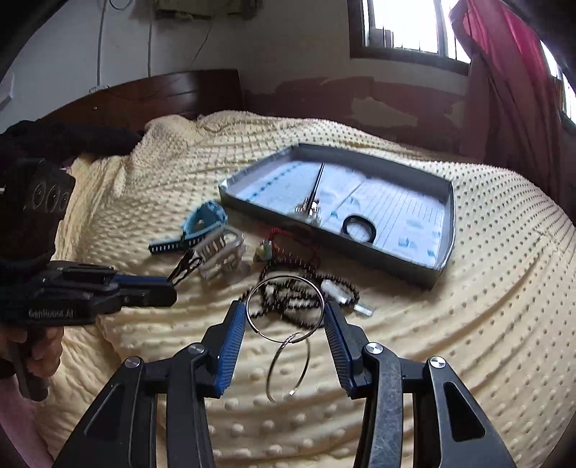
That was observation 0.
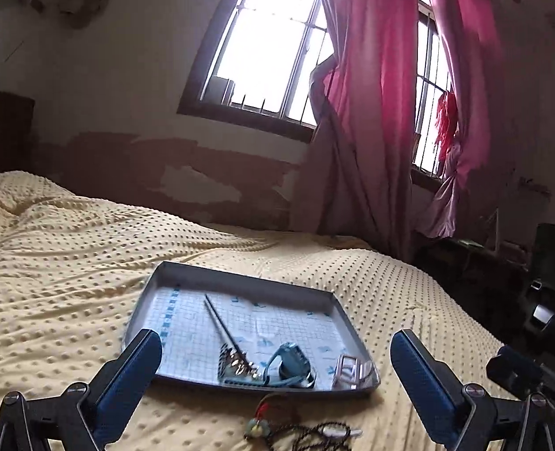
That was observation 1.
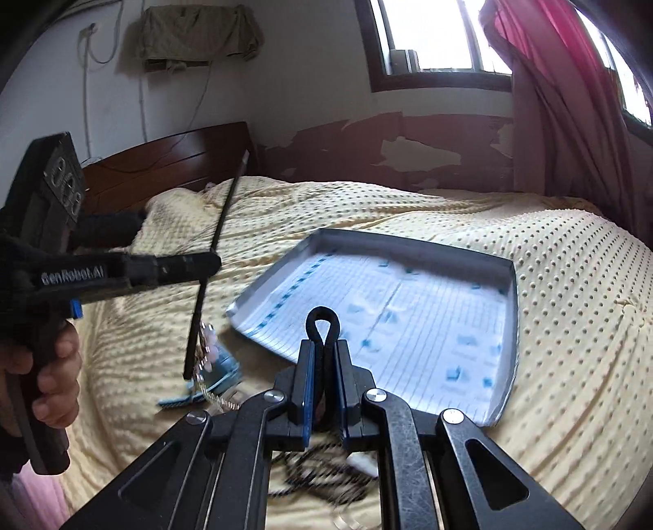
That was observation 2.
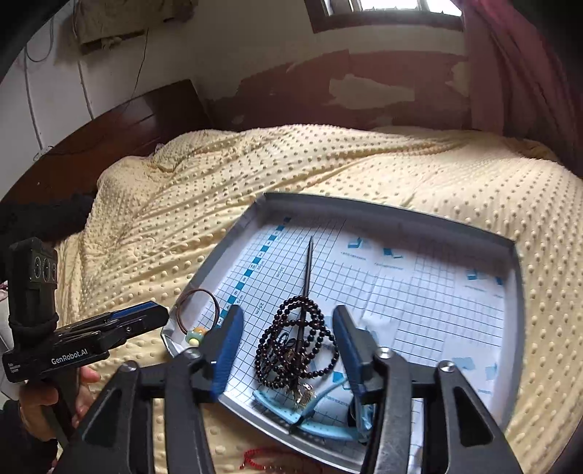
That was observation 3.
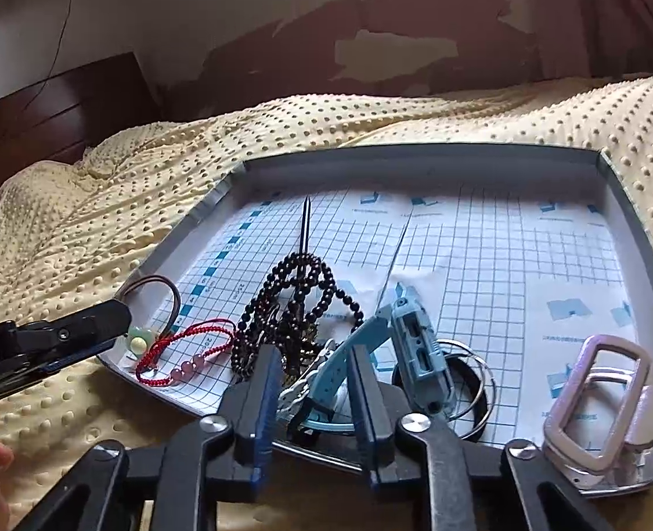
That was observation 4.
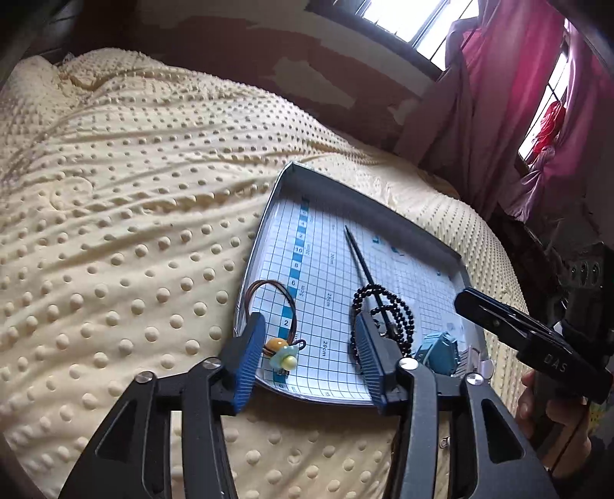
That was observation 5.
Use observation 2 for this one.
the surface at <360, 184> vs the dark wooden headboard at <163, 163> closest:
the surface at <360, 184>
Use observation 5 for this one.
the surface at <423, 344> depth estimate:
0.222 m
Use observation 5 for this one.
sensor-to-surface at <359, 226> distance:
0.308 m
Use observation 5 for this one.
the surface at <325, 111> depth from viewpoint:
0.863 m
